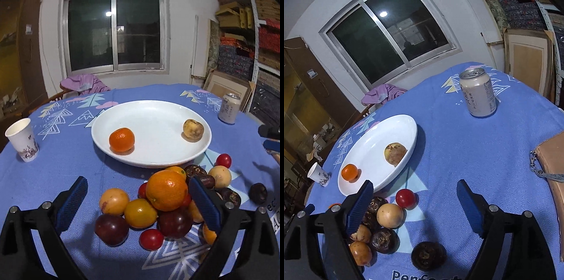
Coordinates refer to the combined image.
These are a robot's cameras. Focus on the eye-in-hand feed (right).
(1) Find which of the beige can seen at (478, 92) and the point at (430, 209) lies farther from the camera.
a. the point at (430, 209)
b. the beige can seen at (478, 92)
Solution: b. the beige can seen at (478, 92)
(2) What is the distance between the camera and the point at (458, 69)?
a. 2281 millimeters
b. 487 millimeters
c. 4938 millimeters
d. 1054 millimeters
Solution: b. 487 millimeters
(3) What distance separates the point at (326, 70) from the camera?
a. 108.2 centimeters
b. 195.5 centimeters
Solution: a. 108.2 centimeters
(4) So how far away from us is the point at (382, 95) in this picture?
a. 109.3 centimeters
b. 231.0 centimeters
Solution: a. 109.3 centimeters
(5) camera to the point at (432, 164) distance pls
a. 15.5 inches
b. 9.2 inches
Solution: b. 9.2 inches
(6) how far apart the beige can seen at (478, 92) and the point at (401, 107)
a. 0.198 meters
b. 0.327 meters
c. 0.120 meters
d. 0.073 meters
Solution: b. 0.327 meters
